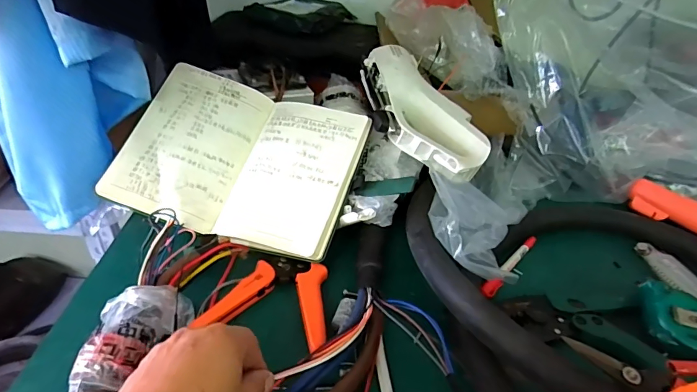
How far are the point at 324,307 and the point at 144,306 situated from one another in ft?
0.55

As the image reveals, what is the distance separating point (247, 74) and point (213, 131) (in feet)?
0.42

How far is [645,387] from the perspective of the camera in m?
0.32

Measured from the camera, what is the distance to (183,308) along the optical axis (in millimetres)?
409

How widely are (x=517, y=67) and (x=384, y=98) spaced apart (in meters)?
0.18

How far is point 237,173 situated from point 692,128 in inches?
23.31

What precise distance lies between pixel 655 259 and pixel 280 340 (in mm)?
456

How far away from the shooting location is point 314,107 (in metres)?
0.58

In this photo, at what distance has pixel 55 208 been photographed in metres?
0.55

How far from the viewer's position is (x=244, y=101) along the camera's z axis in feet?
1.88

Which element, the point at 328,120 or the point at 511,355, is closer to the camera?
the point at 511,355

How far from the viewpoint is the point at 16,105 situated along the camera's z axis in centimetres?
46.4

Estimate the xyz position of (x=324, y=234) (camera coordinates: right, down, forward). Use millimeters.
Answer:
(-27, 43, 474)

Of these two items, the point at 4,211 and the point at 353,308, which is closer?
the point at 353,308

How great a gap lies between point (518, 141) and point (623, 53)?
0.17m

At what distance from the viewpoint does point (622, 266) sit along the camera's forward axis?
52.6 cm

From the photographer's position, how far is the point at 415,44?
2.248 ft

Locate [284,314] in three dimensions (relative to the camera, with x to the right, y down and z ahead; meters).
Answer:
(-0.067, 0.124, 0.445)

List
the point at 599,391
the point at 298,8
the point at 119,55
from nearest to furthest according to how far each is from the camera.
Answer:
the point at 599,391
the point at 119,55
the point at 298,8

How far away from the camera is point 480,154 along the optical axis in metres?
0.53

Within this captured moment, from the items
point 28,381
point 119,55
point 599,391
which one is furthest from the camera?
point 119,55

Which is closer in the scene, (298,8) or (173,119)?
(173,119)

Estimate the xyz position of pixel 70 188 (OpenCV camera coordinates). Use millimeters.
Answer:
(-344, -9, 525)
